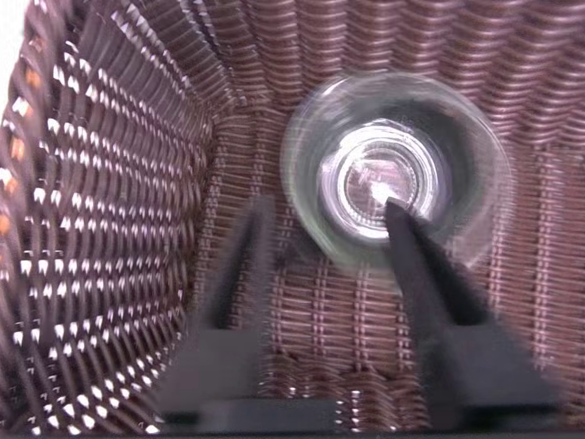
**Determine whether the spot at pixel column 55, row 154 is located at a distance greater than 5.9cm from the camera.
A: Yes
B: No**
A

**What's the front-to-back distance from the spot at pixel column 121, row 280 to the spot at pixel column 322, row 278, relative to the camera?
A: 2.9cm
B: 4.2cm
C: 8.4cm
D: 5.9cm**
B

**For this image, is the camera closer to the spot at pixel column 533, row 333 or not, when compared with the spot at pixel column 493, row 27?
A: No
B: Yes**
A

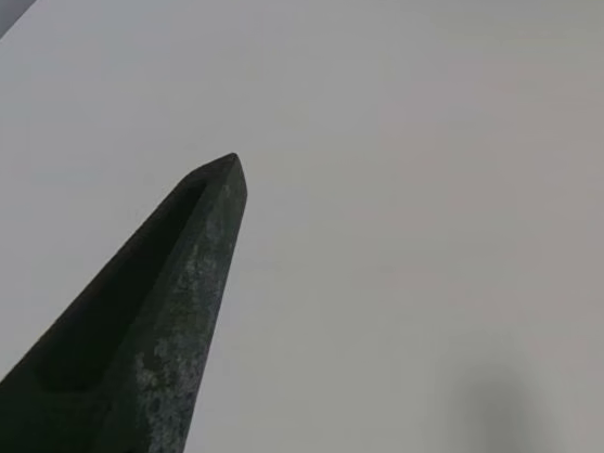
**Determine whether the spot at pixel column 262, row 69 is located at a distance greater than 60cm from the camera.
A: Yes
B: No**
B

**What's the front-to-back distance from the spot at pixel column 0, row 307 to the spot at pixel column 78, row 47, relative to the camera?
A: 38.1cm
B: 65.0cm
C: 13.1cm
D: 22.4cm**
C

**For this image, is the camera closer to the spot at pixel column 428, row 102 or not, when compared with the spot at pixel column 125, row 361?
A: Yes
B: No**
B

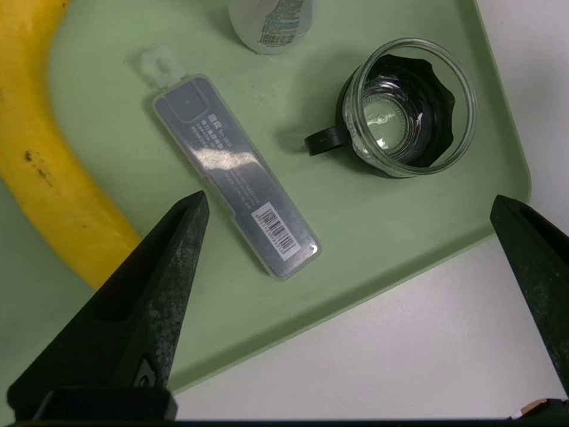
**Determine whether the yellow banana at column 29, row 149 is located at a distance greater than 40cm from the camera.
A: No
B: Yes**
A

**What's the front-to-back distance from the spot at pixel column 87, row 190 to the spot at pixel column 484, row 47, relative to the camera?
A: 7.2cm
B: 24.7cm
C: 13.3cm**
A

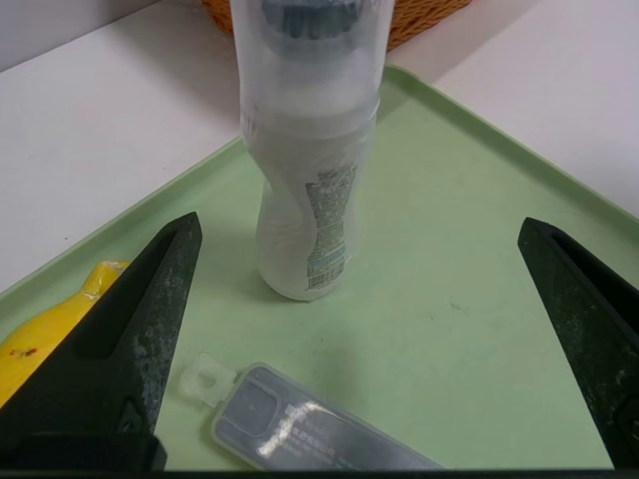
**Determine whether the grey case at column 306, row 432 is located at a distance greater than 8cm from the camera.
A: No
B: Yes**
B

